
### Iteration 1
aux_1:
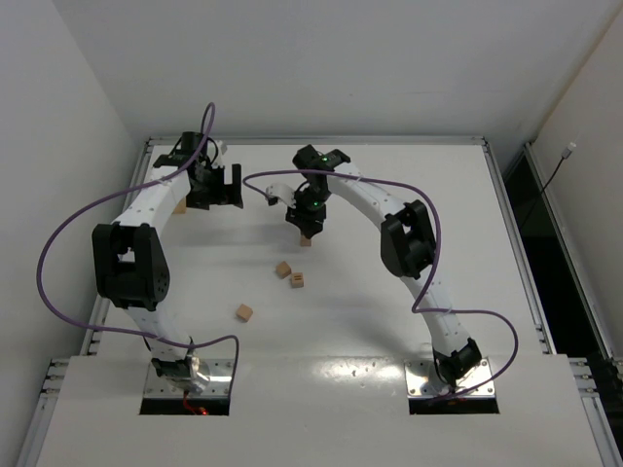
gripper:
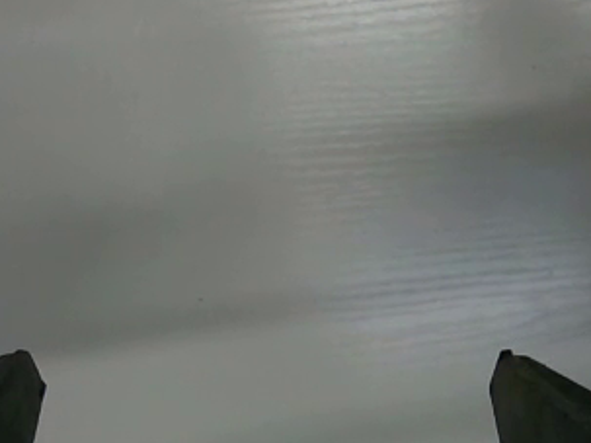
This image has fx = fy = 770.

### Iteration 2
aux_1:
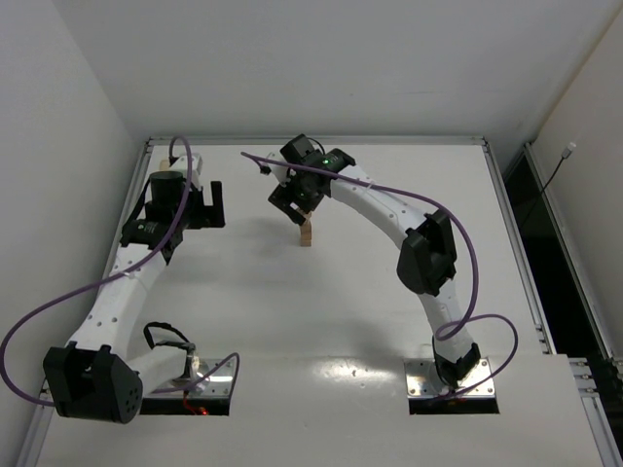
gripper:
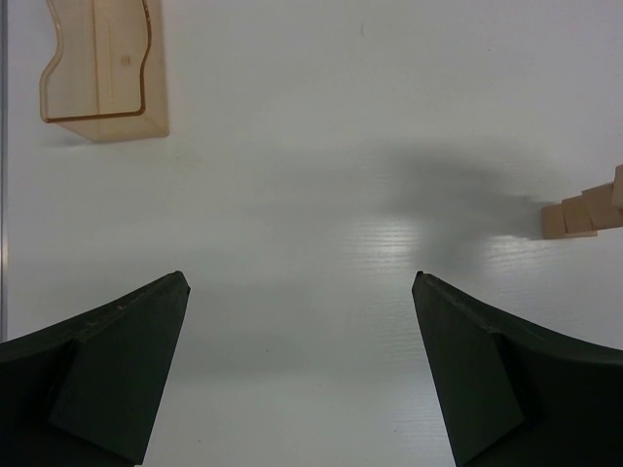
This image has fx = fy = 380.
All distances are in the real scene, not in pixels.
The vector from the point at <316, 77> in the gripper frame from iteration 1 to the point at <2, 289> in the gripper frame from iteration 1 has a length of 12.5 cm.
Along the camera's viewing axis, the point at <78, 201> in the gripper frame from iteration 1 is 24.9 cm out.
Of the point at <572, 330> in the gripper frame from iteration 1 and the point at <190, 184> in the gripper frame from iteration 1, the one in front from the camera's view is the point at <190, 184> in the gripper frame from iteration 1.
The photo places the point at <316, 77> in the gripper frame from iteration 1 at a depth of 24.9 cm.
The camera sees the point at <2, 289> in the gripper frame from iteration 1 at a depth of 25.3 cm.
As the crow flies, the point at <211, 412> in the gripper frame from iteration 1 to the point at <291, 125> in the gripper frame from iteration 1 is 11.0 cm.
